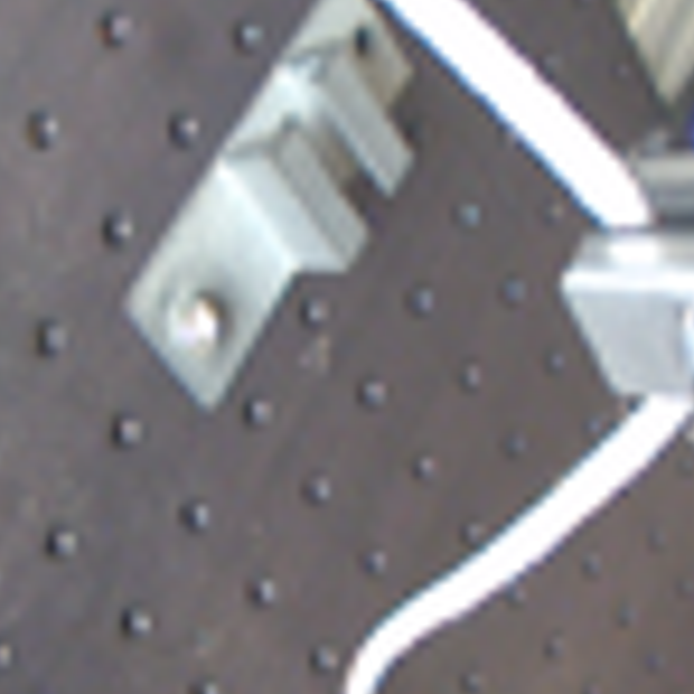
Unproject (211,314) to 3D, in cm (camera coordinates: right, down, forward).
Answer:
(-3.2, -0.6, 22.9)

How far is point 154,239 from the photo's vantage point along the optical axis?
0.23 meters

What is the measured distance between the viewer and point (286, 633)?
0.25 m

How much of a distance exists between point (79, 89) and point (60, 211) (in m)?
0.02

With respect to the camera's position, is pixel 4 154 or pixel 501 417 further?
pixel 501 417

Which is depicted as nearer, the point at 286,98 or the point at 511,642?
the point at 286,98

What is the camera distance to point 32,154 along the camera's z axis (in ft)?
0.68

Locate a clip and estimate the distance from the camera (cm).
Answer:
(257, 201), 23.4 cm

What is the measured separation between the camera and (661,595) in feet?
1.11

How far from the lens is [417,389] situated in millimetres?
271

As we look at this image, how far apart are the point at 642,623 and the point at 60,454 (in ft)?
0.70

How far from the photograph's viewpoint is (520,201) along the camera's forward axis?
0.948 ft

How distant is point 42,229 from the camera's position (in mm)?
211

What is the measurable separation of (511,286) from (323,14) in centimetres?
8.8

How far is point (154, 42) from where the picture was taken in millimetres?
223

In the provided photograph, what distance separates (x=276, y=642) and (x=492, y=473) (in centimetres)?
7.8

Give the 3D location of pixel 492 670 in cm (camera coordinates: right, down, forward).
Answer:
(4.4, 7.5, 29.4)

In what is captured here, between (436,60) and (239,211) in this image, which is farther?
(436,60)
